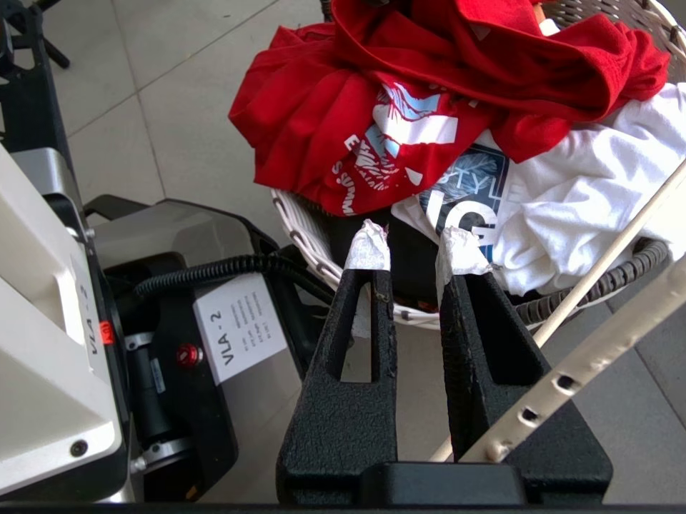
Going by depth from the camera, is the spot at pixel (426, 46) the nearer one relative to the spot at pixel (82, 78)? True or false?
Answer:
true
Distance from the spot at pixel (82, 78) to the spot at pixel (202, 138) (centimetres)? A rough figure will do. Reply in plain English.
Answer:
Estimated: 43 cm.
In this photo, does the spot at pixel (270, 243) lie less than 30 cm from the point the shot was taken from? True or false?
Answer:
false
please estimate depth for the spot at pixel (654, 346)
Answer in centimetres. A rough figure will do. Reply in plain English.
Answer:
The spot at pixel (654, 346) sits about 58 cm away.
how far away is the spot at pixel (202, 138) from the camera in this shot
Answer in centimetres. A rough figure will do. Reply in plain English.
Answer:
Somewhere near 97 cm.
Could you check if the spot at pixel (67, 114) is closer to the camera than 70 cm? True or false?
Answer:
false
